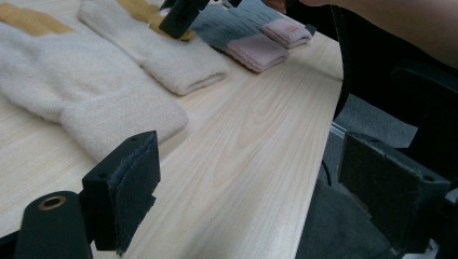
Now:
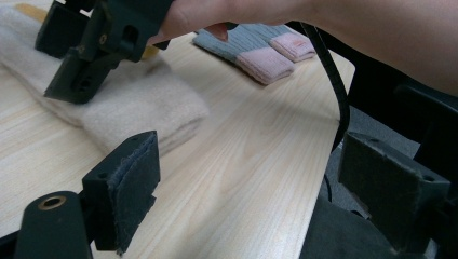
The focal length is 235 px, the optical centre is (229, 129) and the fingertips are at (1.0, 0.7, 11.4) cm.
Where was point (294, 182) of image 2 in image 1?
[291, 171]
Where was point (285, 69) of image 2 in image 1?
[278, 56]
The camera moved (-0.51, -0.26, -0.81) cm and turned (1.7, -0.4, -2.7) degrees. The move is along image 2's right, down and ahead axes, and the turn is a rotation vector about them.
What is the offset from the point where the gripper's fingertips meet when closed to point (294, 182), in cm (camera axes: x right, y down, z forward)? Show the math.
In image 1: (291, 171)
Lens distortion: small
Corrected for the turn = (291, 171) rotated by (-1.7, 0.4, 2.7) degrees = (291, 181)
Disparity in x = 291 - 294 = -3 px, too small to triangulate
Depth ≈ 20.0 cm
Right of the camera = (x - centre x) * depth / focal length = (294 - 229) * 20.0 / 235 = 5.5 cm
Down from the camera = (y - centre y) * depth / focal length = (182 - 129) * 20.0 / 235 = 4.5 cm
From the fingertips = (right, down, depth) - fingertips = (5.5, 4.5, 20.0) - (1.0, 0.7, 11.4) = (4.5, 3.8, 8.6) cm
Between the fingers? no
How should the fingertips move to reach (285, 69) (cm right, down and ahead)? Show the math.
In image 1: (278, 56)
Lens distortion: small
Corrected for the turn = (278, 56) rotated by (-1.7, 0.4, 2.7) degrees = (282, 66)
Disparity in x = 282 - 285 = -3 px, too small to triangulate
Depth ≈ 30.3 cm
Right of the camera = (x - centre x) * depth / focal length = (285 - 229) * 30.3 / 235 = 7.2 cm
Down from the camera = (y - centre y) * depth / focal length = (69 - 129) * 30.3 / 235 = -7.7 cm
From the fingertips = (right, down, depth) - fingertips = (7.2, -7.7, 30.3) - (1.0, 0.7, 11.4) = (6.2, -8.4, 18.9) cm
Between the fingers? no
